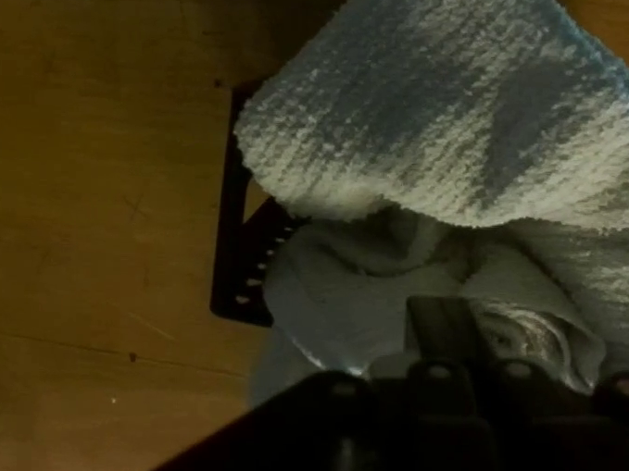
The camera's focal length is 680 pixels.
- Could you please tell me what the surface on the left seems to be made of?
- It looks like wood.
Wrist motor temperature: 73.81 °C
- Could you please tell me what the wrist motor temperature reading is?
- The wrist motor temperature reads 73.81 °C.
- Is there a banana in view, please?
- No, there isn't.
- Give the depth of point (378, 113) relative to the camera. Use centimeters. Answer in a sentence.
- The estimated depth of point (378, 113) from the camera is 19 centimeters.
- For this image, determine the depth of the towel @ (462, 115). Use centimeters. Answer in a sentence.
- Measured from the camera, the towel @ (462, 115) is 18 centimeters away.
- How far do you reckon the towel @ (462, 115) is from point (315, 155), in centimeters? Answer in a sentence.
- From the towel @ (462, 115) to point (315, 155) it is 4 centimeters.
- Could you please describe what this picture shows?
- A dark gripper is over some crumpled pale cloth, which partly covers a flat black object with holes in it on a wooden surface.
